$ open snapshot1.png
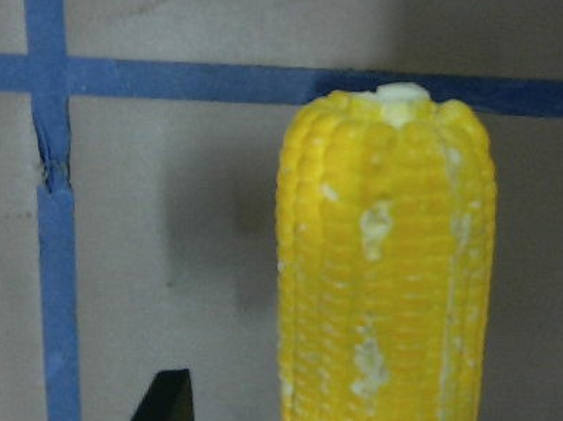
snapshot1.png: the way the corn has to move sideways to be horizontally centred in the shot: left.
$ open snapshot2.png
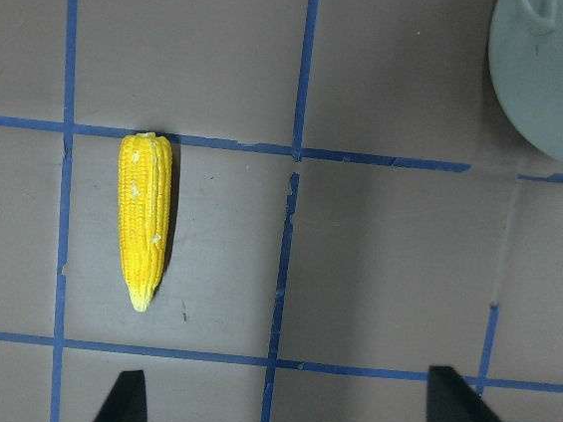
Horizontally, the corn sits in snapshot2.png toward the left.
